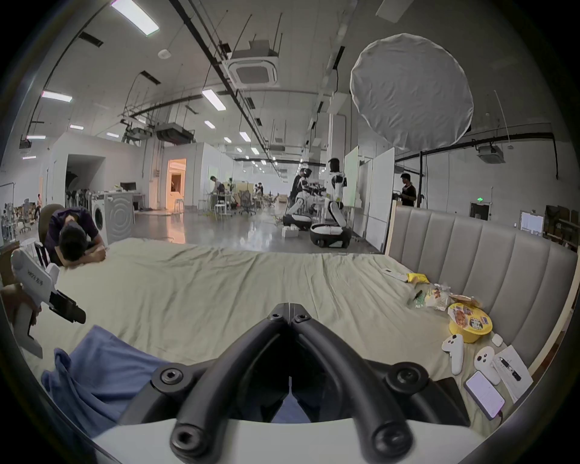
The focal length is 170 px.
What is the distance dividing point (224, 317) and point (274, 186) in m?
6.796

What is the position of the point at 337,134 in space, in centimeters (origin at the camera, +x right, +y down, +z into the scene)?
(169.2, -348.8, 537.3)

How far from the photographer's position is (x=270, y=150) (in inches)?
272.84

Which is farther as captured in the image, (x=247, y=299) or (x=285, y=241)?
(x=285, y=241)

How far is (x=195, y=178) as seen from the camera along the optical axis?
6.102 metres

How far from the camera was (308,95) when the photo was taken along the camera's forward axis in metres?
5.013

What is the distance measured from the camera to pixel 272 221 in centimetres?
517.2

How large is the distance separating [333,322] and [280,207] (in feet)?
21.632

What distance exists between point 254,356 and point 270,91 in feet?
23.810

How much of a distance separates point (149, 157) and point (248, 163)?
14.283 ft

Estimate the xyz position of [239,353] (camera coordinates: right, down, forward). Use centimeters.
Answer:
(-2.1, 5.0, 5.7)

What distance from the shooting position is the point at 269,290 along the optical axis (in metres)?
0.598

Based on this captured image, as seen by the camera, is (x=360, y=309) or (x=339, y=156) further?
(x=339, y=156)

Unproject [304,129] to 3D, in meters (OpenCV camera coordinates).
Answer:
(0.640, -4.602, 6.793)

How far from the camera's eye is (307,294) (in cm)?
59.0

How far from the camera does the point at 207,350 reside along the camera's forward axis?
0.295 metres

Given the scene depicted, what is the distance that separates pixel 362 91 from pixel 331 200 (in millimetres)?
2012

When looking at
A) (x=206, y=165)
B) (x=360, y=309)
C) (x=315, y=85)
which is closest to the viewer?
(x=360, y=309)

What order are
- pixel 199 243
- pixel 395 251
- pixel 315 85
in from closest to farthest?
pixel 395 251 < pixel 199 243 < pixel 315 85

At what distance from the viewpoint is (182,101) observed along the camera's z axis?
3.461m

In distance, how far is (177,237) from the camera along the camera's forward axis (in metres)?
2.968

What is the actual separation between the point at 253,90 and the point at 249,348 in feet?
23.788

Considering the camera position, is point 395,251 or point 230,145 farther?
point 230,145
